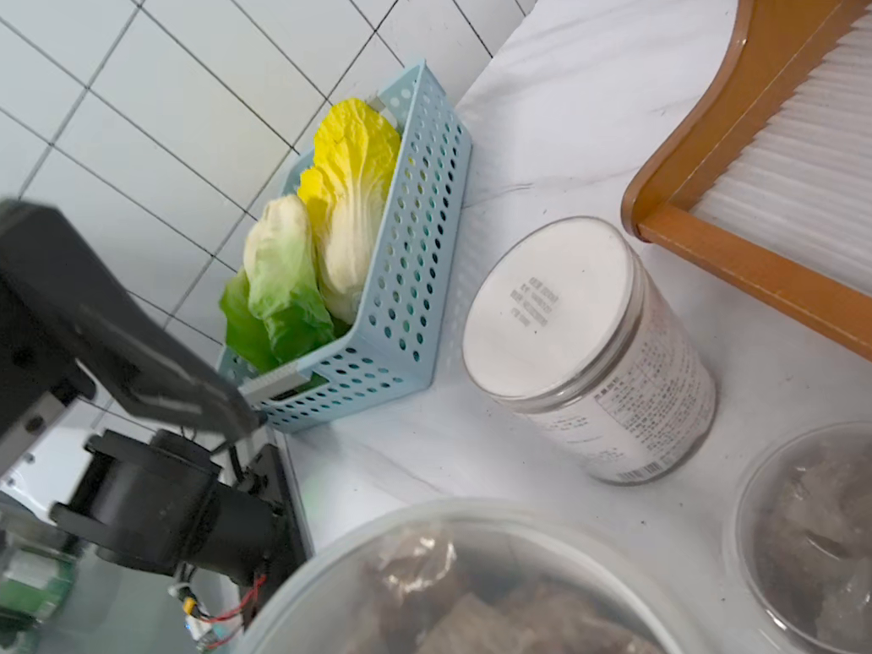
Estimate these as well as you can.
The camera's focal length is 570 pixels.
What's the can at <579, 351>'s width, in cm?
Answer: Approximately 7.4 cm
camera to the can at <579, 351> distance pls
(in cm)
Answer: Approximately 22.1 cm
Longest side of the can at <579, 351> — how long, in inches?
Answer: Approximately 4.9 in
